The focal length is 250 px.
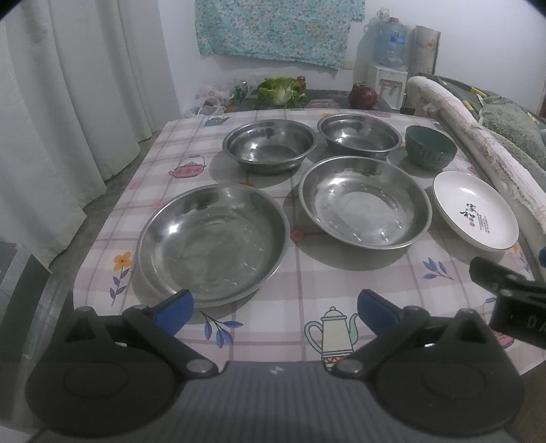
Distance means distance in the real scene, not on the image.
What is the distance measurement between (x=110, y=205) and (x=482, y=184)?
151.9cm

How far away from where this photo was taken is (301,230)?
0.345 m

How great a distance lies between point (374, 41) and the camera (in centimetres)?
152.0

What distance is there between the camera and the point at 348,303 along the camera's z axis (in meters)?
0.271

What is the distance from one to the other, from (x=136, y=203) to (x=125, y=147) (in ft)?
4.339

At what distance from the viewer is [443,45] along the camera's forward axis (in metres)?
1.342

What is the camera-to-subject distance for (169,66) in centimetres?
135.2

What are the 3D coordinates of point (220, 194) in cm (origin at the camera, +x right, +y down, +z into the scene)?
(-8.1, -5.5, 36.1)

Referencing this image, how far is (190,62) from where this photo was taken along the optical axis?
1630 mm

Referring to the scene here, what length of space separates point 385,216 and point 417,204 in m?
0.055

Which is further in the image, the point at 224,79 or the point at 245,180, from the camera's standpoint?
the point at 224,79

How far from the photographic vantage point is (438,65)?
148.5 cm

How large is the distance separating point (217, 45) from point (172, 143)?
5.919 ft

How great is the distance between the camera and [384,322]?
10.3 cm

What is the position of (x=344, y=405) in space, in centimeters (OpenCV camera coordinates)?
(1.5, 3.8, 4.5)

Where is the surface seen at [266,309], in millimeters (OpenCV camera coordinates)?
(-11, 85, 271)

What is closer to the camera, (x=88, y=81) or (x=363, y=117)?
(x=363, y=117)

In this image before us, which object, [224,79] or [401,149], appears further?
[224,79]

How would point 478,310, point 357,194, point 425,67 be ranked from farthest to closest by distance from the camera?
1. point 425,67
2. point 357,194
3. point 478,310

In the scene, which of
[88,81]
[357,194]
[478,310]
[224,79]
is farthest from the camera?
[224,79]

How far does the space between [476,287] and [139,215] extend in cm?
52.4

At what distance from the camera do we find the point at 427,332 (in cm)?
7.5

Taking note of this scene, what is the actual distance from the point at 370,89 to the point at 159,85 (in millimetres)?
1463
